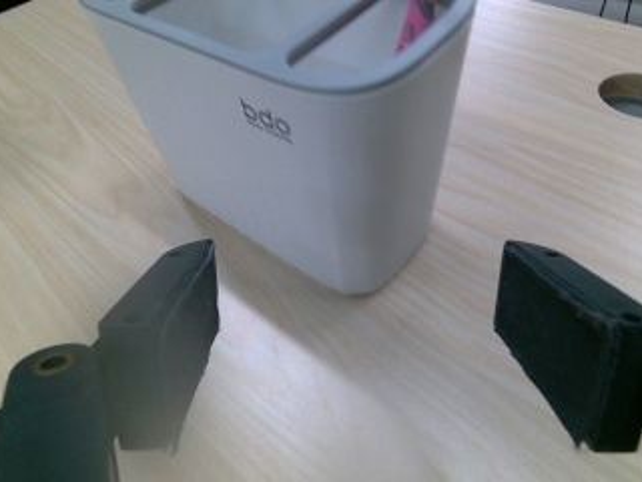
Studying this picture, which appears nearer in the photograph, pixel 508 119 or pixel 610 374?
pixel 610 374

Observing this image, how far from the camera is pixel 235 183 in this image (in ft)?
0.616

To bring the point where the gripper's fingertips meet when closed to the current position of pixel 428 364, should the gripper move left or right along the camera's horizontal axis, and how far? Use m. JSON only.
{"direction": "right", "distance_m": 0.036}

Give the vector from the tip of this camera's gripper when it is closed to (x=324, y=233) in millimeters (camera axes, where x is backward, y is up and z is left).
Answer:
(-56, 9, 7)

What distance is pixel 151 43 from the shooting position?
15.0 cm

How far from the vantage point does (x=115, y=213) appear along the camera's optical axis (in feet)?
0.835

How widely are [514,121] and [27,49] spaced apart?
43.2 cm

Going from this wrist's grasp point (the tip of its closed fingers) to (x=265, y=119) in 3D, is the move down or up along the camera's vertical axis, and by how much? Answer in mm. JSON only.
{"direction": "up", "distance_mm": 44}

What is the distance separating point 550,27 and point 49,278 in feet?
1.274

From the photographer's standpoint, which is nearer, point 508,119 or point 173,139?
point 173,139

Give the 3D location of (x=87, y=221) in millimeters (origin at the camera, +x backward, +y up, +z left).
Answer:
(-252, 11, 136)

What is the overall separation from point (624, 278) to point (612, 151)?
8.9 cm

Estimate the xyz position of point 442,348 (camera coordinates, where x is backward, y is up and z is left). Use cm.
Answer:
(-18.5, -4.5, -5.1)

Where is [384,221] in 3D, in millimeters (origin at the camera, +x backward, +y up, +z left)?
(-163, 7, -23)

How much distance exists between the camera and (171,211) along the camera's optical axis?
0.823 feet

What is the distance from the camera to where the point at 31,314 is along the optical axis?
216 millimetres

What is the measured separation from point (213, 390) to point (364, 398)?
0.063m

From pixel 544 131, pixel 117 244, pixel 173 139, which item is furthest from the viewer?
pixel 544 131

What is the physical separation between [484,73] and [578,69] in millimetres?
63

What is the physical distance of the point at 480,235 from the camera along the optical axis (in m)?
0.219

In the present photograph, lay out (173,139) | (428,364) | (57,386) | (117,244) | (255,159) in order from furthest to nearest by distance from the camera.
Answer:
(117,244)
(173,139)
(428,364)
(255,159)
(57,386)

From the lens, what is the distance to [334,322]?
0.646 feet

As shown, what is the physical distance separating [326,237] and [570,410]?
0.354ft

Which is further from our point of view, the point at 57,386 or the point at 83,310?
the point at 83,310

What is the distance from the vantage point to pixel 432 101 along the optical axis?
13.7 cm

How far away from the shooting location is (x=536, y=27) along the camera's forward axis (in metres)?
0.340

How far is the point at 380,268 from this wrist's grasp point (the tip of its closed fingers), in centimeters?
7.7
